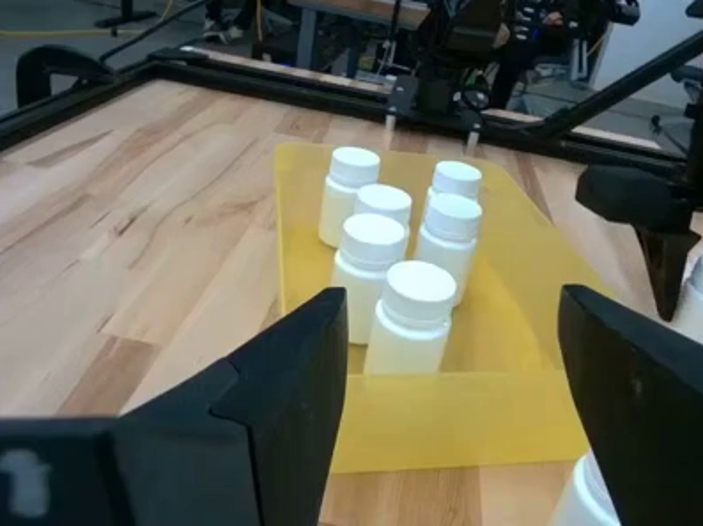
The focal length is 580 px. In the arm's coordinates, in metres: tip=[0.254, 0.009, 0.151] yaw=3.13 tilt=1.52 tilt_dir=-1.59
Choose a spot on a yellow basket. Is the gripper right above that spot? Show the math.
Yellow basket: pixel (480, 413)
Going straight down, the gripper lands: below the image
Offset right in the image ≈ 0.045 m
Offset up in the image ≈ 0.109 m
Image right, in the arm's axes = (cos(yaw), sin(yaw)) = (cos(3.13), sin(3.13)) = (-1.000, 0.012)
Image up, in the arm's axes = (-sin(yaw), cos(yaw)) = (-0.012, -1.000)
Move = offset right * image right + offset up * image up = 0.045 * (-1.000, 0.012) + 0.109 * (-0.012, -1.000) = (-0.046, -0.108) m
New position = tip + move = (0.254, 0.009) + (-0.046, -0.108) = (0.208, -0.099) m
Distance to move = sqrt((-0.046)^2 + (-0.108)^2) = 0.117 m
Lined up (within 0.02 m)? 0.117 >= 0.02, so no
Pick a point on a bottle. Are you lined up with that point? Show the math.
Bottle: pixel (413, 305)
Going straight down, the gripper lands: below the image
Offset right in the image ≈ 0.008 m
Offset up in the image ≈ 0.142 m
Image right, in the arm's axes = (cos(yaw), sin(yaw)) = (cos(3.13), sin(3.13)) = (-1.000, 0.012)
Image up, in the arm's axes = (-sin(yaw), cos(yaw)) = (-0.012, -1.000)
Move = offset right * image right + offset up * image up = 0.008 * (-1.000, 0.012) + 0.142 * (-0.012, -1.000) = (-0.010, -0.142) m
New position = tip + move = (0.254, 0.009) + (-0.010, -0.142) = (0.244, -0.133) m
Distance to move = sqrt((-0.010)^2 + (-0.142)^2) = 0.142 m
Lined up (within 0.02 m)? 0.142 >= 0.02, so no
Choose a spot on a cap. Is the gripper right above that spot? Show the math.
Cap: pixel (355, 169)
Going straight down, the gripper lands: below the image
Offset right in the image ≈ -0.035 m
Offset up in the image ≈ 0.299 m
Image right, in the arm's axes = (cos(yaw), sin(yaw)) = (cos(3.13), sin(3.13)) = (-1.000, 0.012)
Image up, in the arm's axes = (-sin(yaw), cos(yaw)) = (-0.012, -1.000)
Move = offset right * image right + offset up * image up = -0.035 * (-1.000, 0.012) + 0.299 * (-0.012, -1.000) = (0.031, -0.299) m
New position = tip + move = (0.254, 0.009) + (0.031, -0.299) = (0.285, -0.290) m
Distance to move = sqrt(0.031^2 + (-0.299)^2) = 0.301 m
Lined up (within 0.02 m)? 0.301 >= 0.02, so no
